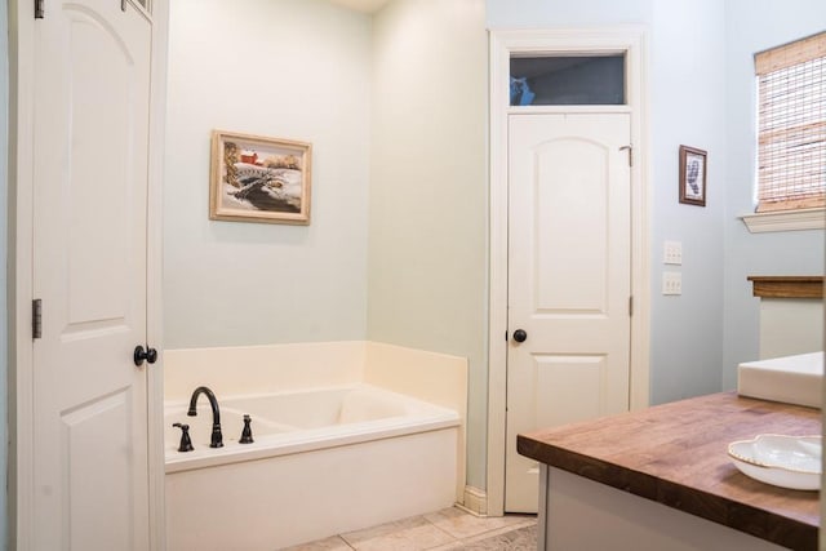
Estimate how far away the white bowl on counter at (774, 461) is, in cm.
82.5
